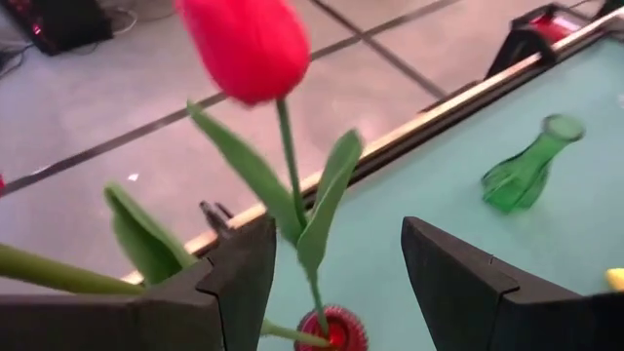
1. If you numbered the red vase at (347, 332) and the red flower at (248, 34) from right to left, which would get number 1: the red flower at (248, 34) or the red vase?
the red vase
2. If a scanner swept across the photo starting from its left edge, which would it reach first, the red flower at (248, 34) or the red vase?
the red flower
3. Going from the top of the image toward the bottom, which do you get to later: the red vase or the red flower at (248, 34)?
the red vase
